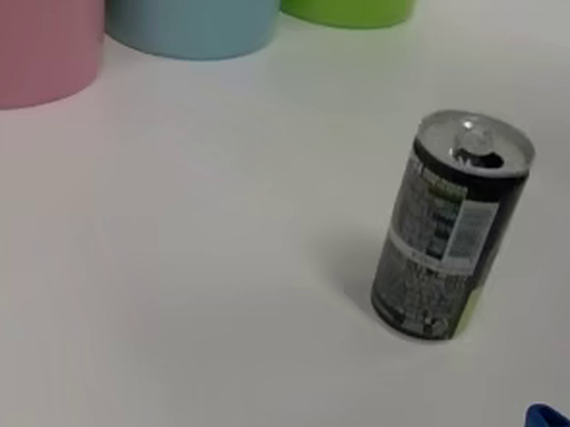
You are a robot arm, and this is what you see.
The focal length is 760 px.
Question: To grasp the can at pixel <458, 188>, what opening width is needed (cm)?
Answer: 4.9

Question: Measure longest side of the can at pixel <458, 188>. Give it in cm.
Answer: 11.1

Question: How far from the camera would you say the can at pixel <458, 188> is (cm)?
Answer: 32.2

